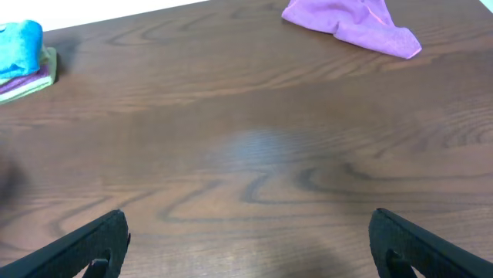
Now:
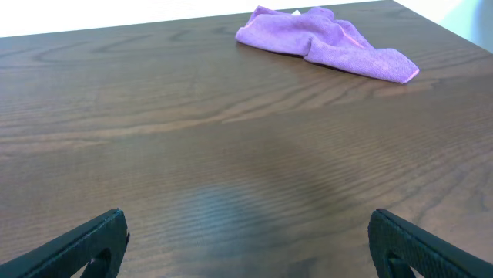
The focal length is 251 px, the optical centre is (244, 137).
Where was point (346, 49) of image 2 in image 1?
[367, 28]
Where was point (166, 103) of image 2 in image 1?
[233, 74]
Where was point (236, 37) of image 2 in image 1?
[282, 16]
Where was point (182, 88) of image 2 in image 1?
[242, 61]
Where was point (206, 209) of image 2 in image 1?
[259, 141]
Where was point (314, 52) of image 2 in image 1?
[340, 32]
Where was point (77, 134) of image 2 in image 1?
[182, 94]
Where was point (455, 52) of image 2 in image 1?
[470, 26]
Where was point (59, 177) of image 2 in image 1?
[179, 120]
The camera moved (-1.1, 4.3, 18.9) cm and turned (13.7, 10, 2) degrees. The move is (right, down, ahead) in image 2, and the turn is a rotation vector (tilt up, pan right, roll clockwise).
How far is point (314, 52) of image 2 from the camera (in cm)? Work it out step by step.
Match in image 1: (340, 32)
Lens distortion: small
Without the rotation = (340, 32) rotated by (-13.7, -10, -2) degrees = (286, 98)
Shift in y = 98 - 52 = 46 px
Pixels from centre = 98 - 137 = -39 px
Depth = (focal length × move down - pixels from centre × move ahead) / shift = (251 × 4.3 - (-39) × 18.9) / 46 = (1079.3 - (-737.1)) / 46 = 1816.4 / 46 = 39.5 cm
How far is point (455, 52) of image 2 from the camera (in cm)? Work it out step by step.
Match in image 1: (470, 26)
Lens distortion: small
Without the rotation = (470, 26) rotated by (-13.7, -10, -2) degrees = (387, 95)
Shift in x = 387 - 455 = -68 px
Pixels from centre = 387 - 244 = 143 px
Depth = (focal length × move right - pixels from centre × move ahead) / shift = (251 × (-1.1) - 143 × 18.9) / (-68) = (-276.1 - 2702.7) / (-68) = -2978.8 / (-68) = 43.8 cm
